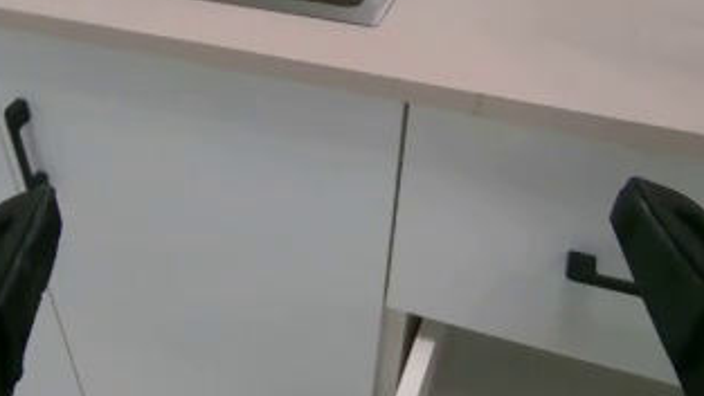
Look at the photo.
(1) The cabinets at x=181, y=266 is it farther from camera than pixel x=7, y=313? Yes or no?
Solution: Yes.
(2) What distance separates pixel x=583, y=138 from the camera?
Solution: 48.7 centimetres.
(3) Checking: how far is pixel x=437, y=230 from my camera right now?
Solution: 56.7 centimetres.
(4) please estimate depth for pixel x=259, y=291
Solution: 66.4 centimetres.
